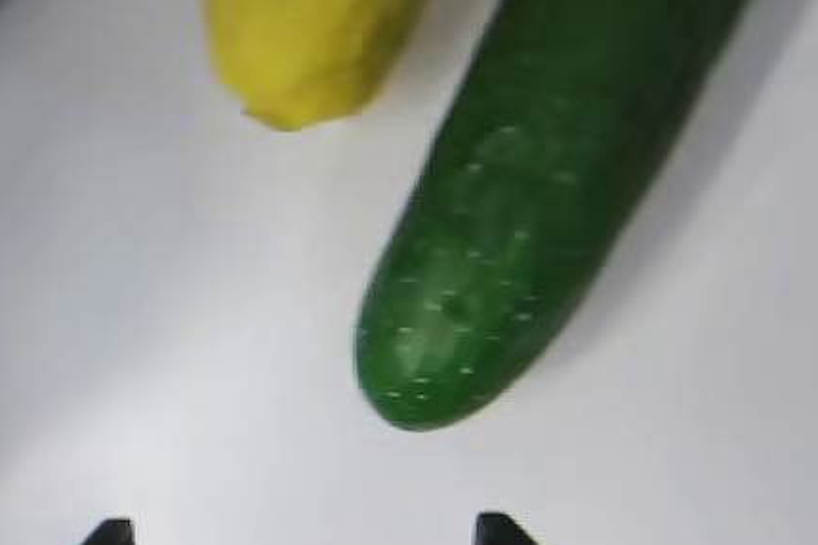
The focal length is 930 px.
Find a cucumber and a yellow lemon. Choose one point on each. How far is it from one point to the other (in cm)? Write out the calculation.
Cucumber: at (595, 56), depth ≈ 17.6 cm
Yellow lemon: at (307, 33), depth ≈ 20.0 cm
Difference in the image plane ≈ 5.5 cm
Depth difference = 20.0 - 17.6 = 2.4 cm
Straight-line distance = sqrt(difference in the image plane^2 + depth difference^2) = sqrt(5.5^2 + 2.4^2) = 6.0 cm
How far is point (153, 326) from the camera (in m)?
0.285
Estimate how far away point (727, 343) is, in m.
0.213
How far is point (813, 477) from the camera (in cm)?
21.3
